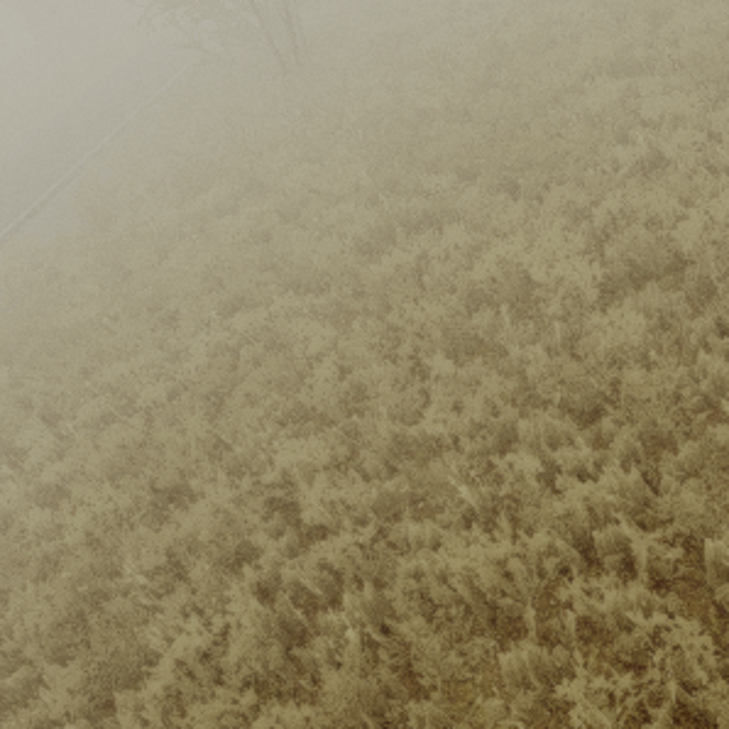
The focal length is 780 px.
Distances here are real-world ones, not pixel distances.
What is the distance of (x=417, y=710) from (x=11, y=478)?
605cm

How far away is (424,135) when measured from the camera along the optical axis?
35.5ft

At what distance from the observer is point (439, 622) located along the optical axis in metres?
4.95

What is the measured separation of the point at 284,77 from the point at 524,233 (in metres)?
12.0

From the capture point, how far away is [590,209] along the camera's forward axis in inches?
316

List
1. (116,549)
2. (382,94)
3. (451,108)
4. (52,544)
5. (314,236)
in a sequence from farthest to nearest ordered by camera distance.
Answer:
(382,94) → (451,108) → (314,236) → (52,544) → (116,549)

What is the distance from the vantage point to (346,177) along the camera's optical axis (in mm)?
10881

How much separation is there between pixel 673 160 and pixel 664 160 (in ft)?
1.94

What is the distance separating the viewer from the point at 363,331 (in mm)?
7728

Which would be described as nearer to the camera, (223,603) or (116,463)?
(223,603)

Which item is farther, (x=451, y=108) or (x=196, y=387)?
(x=451, y=108)

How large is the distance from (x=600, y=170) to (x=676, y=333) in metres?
2.80

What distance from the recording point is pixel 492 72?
38.4 ft

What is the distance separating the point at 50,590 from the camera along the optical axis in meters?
6.58

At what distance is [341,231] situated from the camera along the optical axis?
385 inches

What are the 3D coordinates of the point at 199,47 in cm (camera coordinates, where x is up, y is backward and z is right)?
(707, -1657, -366)

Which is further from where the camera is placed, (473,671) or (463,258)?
(463,258)

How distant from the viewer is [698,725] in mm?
4254

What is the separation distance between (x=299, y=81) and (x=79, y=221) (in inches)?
216

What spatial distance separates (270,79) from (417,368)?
12539 mm

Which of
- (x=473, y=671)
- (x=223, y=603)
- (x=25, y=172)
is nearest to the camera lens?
(x=473, y=671)
